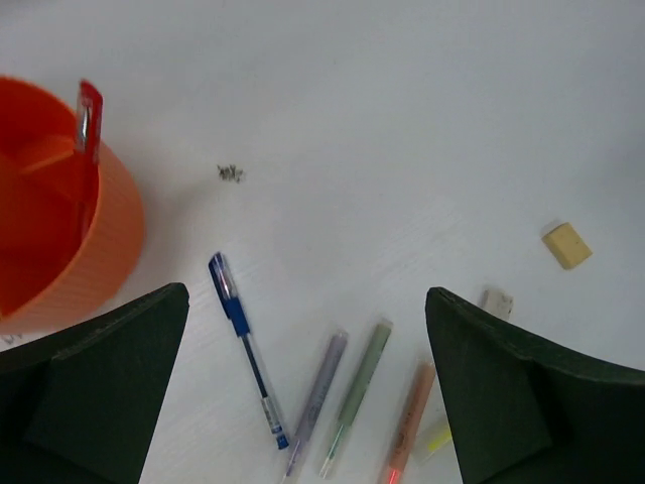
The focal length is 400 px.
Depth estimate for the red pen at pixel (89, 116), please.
21 centimeters

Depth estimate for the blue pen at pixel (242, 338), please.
29 centimeters

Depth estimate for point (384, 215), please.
32 centimeters

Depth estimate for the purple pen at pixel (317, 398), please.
28 centimeters

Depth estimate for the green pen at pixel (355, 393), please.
28 centimeters

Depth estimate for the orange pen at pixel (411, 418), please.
29 centimeters

